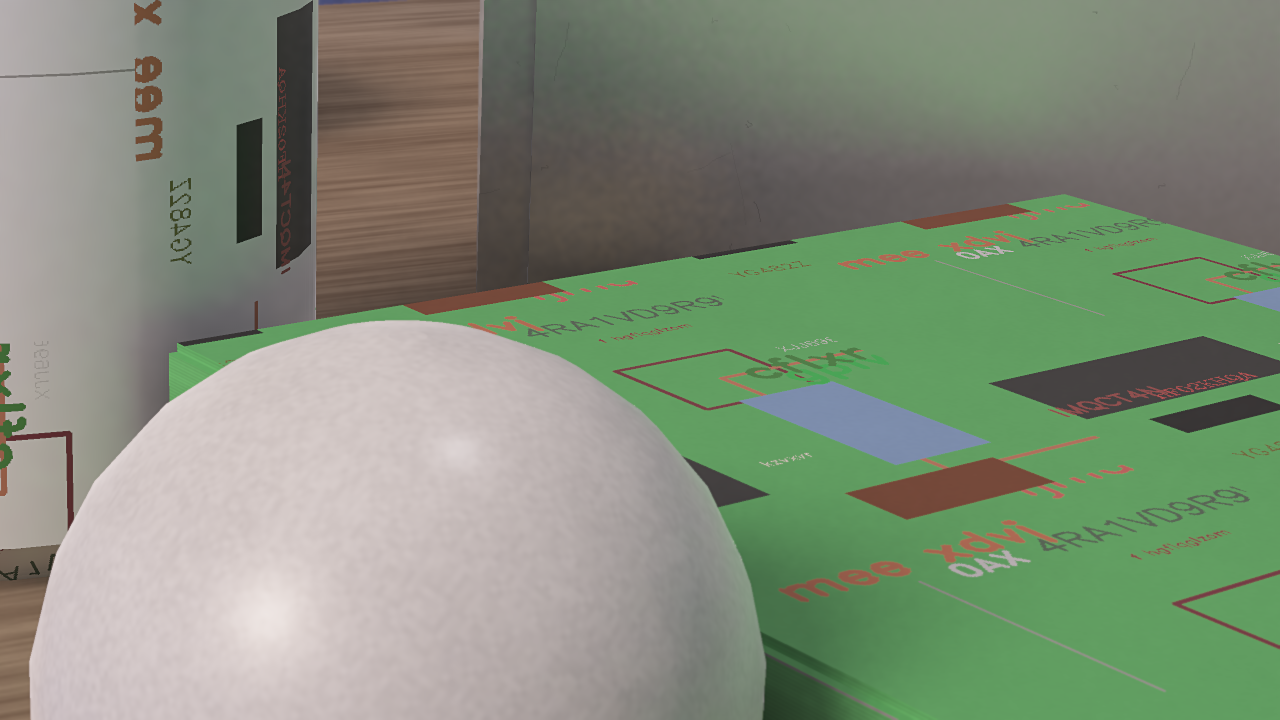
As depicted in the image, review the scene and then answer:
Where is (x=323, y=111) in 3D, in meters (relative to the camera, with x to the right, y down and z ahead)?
(-0.062, -0.049, 0.555)

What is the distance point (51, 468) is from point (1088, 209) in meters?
0.147

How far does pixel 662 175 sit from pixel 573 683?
8.22 inches

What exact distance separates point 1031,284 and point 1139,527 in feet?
0.275

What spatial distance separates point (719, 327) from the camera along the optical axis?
1.045ft

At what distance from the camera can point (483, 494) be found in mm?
200

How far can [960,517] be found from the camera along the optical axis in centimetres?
26.2

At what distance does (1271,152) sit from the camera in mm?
404

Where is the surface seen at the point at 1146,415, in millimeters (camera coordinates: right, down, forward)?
(52, 6, 294)

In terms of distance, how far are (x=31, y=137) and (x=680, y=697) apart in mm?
123

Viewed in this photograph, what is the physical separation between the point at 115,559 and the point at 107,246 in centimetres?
10.4

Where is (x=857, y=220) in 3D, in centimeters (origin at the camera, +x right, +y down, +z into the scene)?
(3.1, -2.0, 40.4)

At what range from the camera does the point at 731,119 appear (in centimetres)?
39.9

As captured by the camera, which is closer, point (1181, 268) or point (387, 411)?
point (387, 411)

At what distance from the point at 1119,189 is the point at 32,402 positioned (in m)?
0.169

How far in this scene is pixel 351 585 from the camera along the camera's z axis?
0.641 feet

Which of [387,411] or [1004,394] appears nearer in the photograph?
[387,411]

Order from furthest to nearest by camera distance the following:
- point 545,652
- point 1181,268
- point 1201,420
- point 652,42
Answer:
point 652,42 → point 1181,268 → point 1201,420 → point 545,652

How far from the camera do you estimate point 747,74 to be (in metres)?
0.397

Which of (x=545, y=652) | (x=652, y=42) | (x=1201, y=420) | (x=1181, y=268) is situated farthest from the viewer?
(x=652, y=42)

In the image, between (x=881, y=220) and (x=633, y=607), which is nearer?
(x=633, y=607)

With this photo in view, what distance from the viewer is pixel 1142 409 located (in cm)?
29.6

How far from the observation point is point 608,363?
0.304 m
